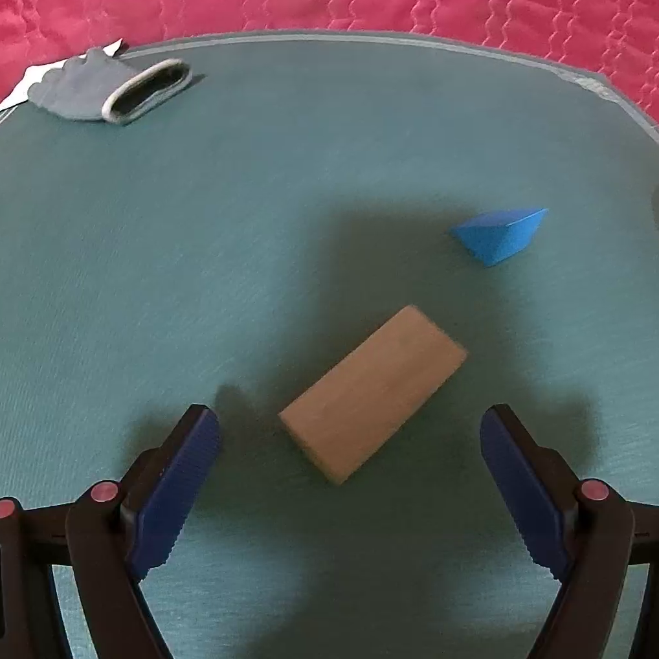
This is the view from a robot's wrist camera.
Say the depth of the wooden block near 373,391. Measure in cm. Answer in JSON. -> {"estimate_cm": 12}
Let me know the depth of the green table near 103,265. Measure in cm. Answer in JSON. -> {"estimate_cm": 16}
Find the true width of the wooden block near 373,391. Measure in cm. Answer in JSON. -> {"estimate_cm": 3}
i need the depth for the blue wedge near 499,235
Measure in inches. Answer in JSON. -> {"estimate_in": 6}
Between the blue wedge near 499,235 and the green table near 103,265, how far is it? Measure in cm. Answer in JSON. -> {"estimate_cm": 18}
